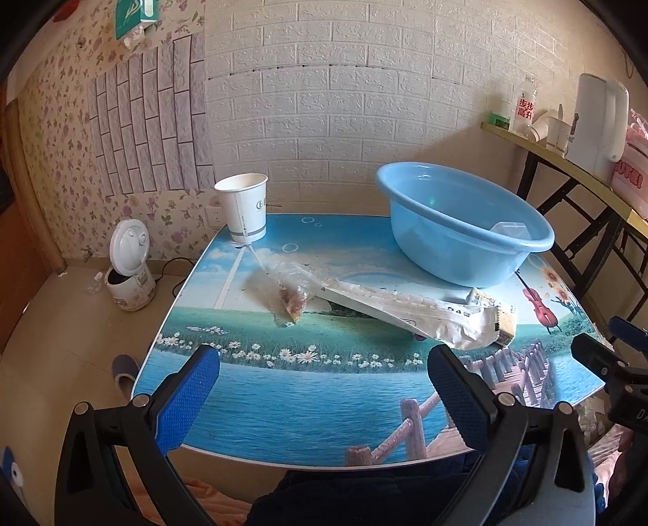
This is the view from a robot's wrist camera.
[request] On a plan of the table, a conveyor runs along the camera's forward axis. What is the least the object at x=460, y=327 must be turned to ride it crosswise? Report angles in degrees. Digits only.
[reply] 26
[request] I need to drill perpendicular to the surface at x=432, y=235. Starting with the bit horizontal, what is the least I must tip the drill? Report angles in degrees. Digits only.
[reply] 16
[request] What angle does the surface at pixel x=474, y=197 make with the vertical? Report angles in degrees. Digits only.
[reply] 26
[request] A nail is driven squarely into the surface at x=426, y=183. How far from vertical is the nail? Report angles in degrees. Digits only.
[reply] 67
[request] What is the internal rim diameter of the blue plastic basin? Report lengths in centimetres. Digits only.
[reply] 24.1
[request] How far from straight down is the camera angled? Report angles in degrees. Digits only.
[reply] 53
